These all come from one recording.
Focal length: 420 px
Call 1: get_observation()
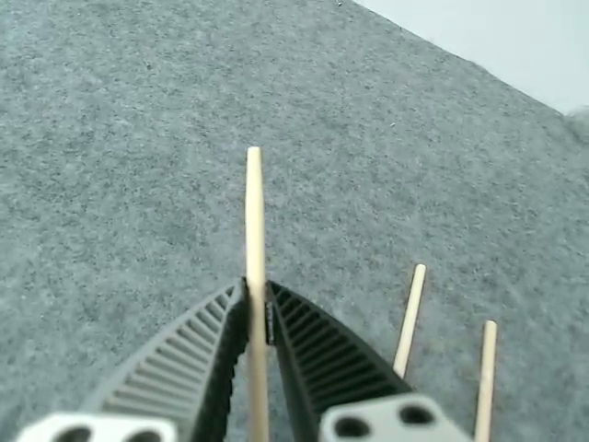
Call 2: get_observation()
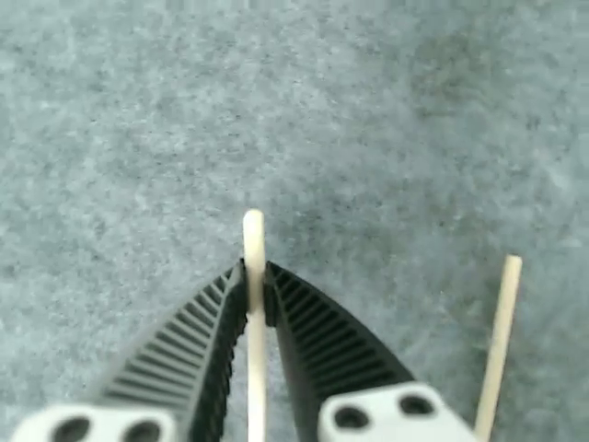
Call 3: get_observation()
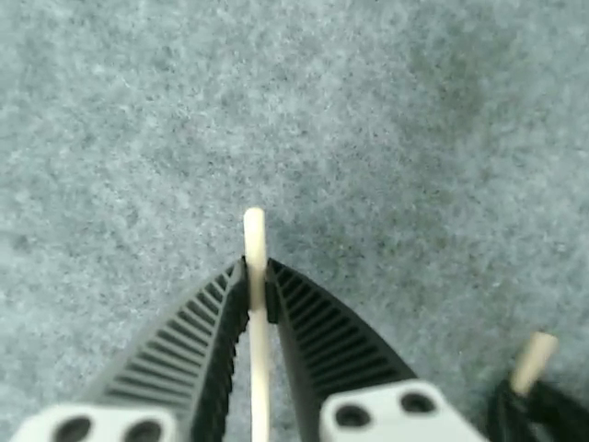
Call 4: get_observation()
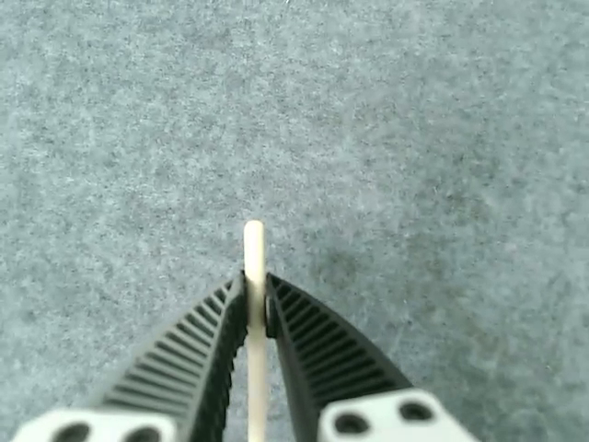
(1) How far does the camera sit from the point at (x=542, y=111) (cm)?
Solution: 20.9
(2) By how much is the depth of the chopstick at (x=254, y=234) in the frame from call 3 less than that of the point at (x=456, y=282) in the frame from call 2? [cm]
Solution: 4.1
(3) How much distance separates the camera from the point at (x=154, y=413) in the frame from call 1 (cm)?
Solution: 7.8
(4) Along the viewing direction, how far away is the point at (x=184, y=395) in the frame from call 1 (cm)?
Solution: 8.2
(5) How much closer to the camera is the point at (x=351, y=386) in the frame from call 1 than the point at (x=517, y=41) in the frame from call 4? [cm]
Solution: 13.2
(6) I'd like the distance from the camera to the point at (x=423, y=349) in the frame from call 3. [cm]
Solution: 18.3
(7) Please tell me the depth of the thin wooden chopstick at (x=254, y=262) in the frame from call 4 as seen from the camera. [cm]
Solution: 12.9
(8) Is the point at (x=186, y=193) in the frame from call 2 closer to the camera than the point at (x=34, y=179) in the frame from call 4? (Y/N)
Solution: Y
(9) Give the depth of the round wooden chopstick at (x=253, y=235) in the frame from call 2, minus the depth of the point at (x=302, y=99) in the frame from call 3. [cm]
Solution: -4.6
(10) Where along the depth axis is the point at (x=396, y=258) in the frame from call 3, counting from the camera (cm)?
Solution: 17.9
